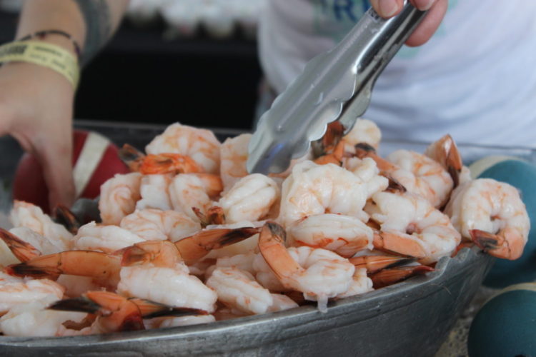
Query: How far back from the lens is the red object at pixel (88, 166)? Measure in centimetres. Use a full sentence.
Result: The red object at pixel (88, 166) appears at a camera distance of 67.3 cm.
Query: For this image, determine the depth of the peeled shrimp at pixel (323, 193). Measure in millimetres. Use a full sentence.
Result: Looking through the camera, the peeled shrimp at pixel (323, 193) is about 491 mm away.
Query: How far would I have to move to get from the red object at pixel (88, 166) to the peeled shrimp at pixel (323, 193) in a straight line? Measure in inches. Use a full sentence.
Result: As the crow flies, the red object at pixel (88, 166) to the peeled shrimp at pixel (323, 193) is 9.4 in.
